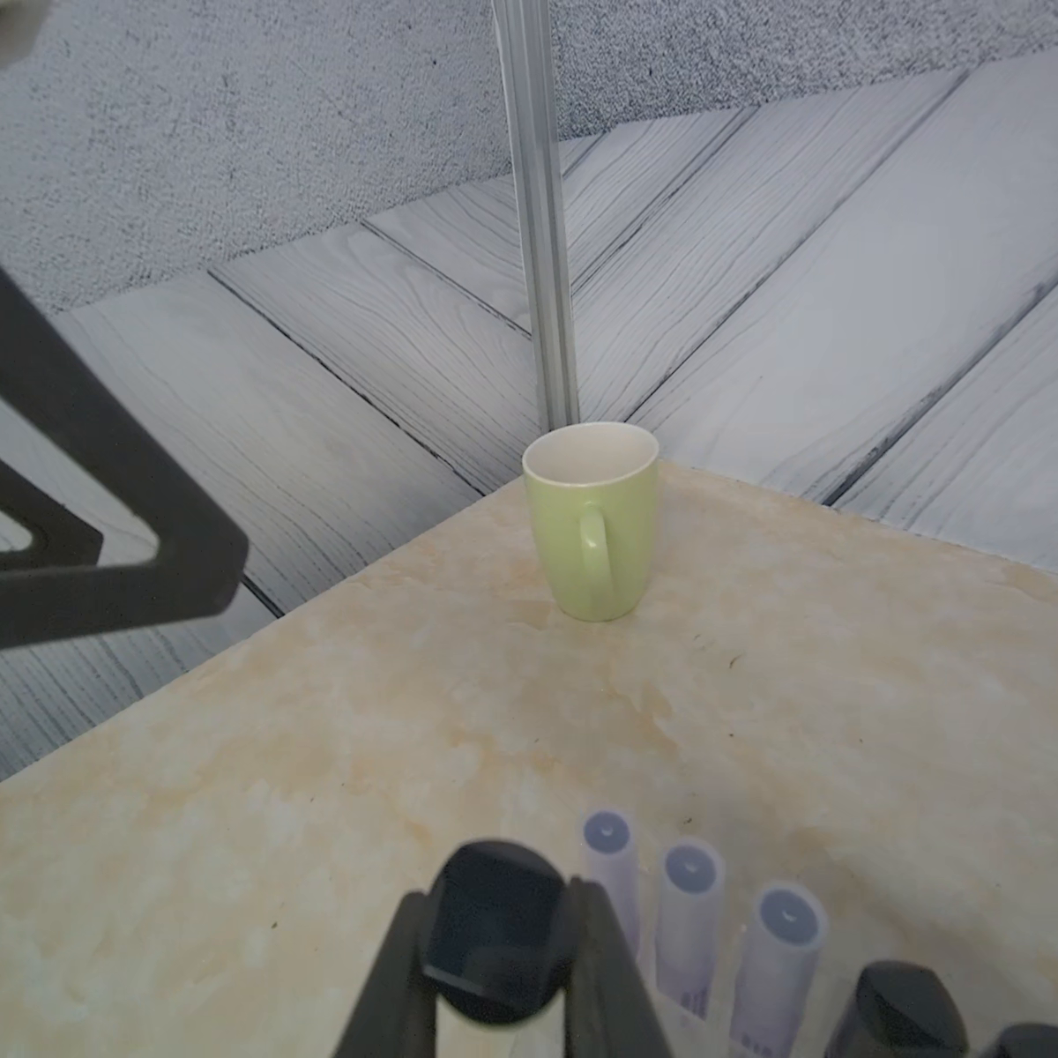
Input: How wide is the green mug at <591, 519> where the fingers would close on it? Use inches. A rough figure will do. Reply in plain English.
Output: The width across the green mug at <591, 519> works out to 3in.
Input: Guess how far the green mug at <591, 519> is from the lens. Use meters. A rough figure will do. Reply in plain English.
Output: From the viewpoint of this photo, the green mug at <591, 519> is 0.32m away.
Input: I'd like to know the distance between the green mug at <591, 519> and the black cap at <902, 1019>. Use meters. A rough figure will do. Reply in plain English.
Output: The straight-line distance between the green mug at <591, 519> and the black cap at <902, 1019> is 0.22m.
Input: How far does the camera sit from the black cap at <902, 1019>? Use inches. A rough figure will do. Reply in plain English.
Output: The black cap at <902, 1019> sits 5in from the camera.
